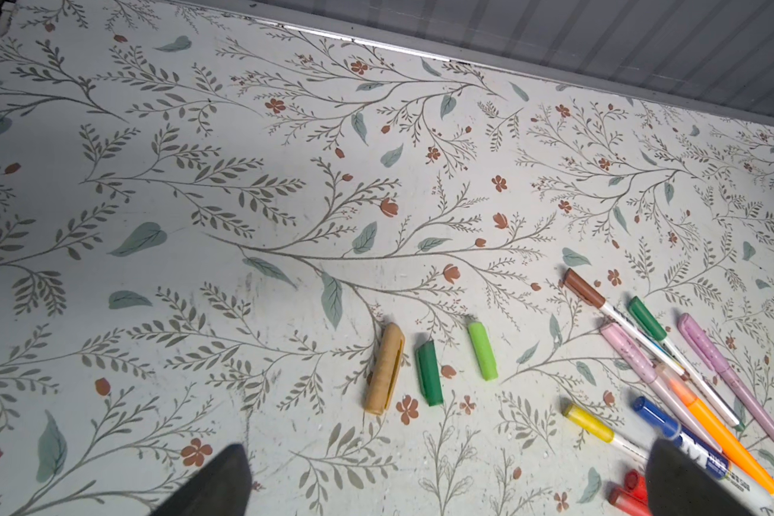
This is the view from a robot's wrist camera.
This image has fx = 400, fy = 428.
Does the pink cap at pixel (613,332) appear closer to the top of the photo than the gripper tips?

Yes.

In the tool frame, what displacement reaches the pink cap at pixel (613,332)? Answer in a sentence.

The TCP reaches the pink cap at pixel (613,332) after a tool-frame translation of 15.2 cm right, 14.3 cm down and 21.6 cm forward.

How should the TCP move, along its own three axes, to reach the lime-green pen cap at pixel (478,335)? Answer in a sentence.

Measured from the fingertips in the end effector's frame, the lime-green pen cap at pixel (478,335) lies 2.9 cm right, 11.7 cm down and 18.4 cm forward.

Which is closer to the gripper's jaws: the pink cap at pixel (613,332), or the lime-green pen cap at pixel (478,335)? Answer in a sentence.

Out of the pink cap at pixel (613,332) and the lime-green pen cap at pixel (478,335), the TCP is closer to the lime-green pen cap.

